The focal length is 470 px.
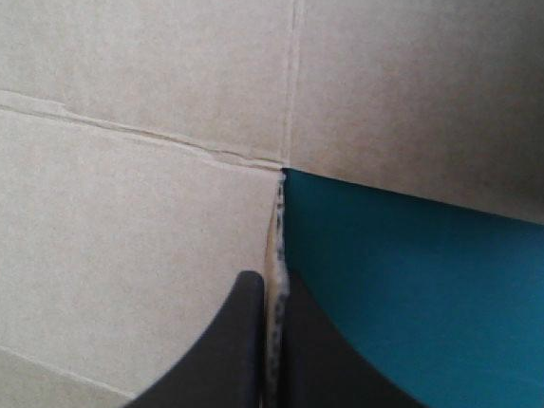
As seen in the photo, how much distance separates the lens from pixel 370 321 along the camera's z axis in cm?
16.0

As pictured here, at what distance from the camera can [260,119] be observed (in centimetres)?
14.9

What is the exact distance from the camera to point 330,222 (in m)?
0.153

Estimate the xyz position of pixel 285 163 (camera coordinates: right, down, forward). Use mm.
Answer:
(4, -13, 151)

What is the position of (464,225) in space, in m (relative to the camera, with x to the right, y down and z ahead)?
(0.056, 0.006, 0.140)

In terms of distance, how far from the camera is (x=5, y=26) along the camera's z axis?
0.550 feet

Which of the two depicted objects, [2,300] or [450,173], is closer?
[450,173]

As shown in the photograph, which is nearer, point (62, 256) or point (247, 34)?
point (247, 34)

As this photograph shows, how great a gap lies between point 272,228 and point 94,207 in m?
0.071

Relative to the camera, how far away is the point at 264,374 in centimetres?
9.7

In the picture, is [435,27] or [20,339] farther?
[20,339]

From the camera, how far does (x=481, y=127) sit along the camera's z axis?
13.0 centimetres

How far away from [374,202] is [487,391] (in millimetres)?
70

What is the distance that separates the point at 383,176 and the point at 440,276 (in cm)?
3.6

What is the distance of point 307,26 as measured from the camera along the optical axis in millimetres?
136

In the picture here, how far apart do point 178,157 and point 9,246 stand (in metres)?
0.088

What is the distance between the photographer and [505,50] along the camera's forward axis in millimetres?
122

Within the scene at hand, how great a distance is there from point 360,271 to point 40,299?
13.3cm

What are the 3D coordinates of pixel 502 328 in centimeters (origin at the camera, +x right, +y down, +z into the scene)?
(6.9, 3.7, 14.6)

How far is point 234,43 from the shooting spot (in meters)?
0.144

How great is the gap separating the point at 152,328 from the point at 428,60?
13.8 centimetres
